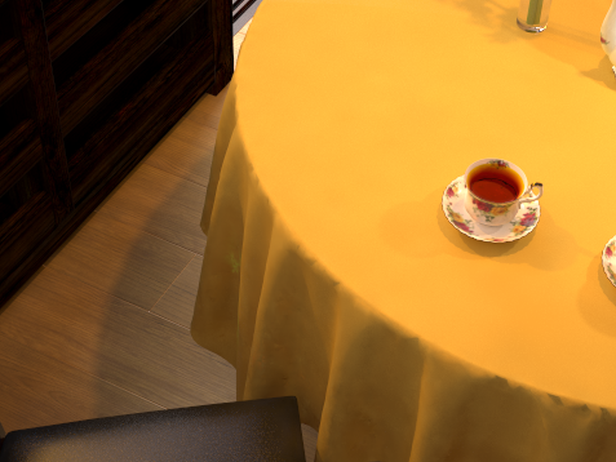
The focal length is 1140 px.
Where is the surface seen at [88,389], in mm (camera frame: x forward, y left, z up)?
(2283, 417, -299)

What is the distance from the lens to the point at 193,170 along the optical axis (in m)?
2.69

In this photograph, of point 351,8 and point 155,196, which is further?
point 155,196

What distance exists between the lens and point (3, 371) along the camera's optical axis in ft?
7.57

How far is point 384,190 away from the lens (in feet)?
5.53

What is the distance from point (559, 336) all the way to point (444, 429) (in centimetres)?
20

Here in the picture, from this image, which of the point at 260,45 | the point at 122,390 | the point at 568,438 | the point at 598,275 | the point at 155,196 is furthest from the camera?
the point at 155,196

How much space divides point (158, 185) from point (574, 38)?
1095 mm

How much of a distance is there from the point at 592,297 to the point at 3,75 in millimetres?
1114

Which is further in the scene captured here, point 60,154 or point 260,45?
point 60,154

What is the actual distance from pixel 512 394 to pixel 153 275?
3.84 ft

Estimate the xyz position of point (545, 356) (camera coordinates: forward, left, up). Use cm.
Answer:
(149, -31, -16)

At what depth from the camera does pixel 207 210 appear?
82.4 inches

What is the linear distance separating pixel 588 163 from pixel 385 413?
489 mm

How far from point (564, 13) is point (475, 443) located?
0.83 meters

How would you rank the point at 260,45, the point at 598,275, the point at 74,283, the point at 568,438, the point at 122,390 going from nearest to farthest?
the point at 568,438
the point at 598,275
the point at 260,45
the point at 122,390
the point at 74,283

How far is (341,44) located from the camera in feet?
6.29

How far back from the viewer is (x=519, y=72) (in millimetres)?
1881

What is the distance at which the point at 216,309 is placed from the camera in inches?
81.5

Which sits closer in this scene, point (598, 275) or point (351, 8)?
point (598, 275)

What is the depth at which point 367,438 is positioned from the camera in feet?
5.60

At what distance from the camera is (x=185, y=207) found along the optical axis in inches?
103

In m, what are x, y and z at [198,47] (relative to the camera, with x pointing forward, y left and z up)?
(2.69, 0.26, 0.43)
